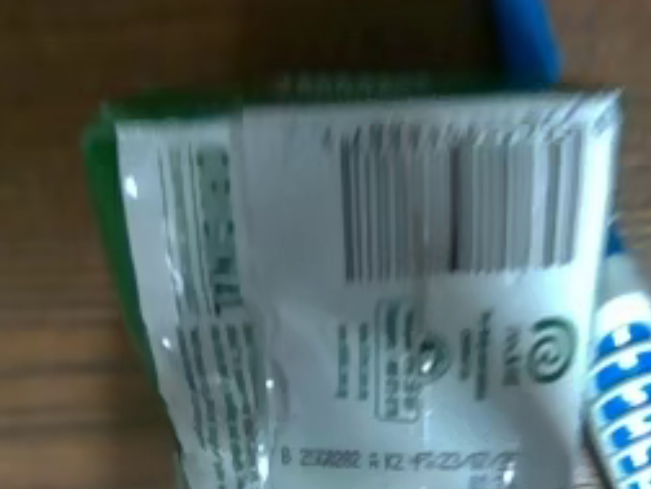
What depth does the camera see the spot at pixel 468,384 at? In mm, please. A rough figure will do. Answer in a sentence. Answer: The camera sees the spot at pixel 468,384 at a depth of 93 mm.
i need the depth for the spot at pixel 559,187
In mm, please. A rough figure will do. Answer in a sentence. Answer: The distance between the camera and the spot at pixel 559,187 comes out to 89 mm.
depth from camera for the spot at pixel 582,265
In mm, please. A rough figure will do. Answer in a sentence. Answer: The camera sees the spot at pixel 582,265 at a depth of 91 mm.
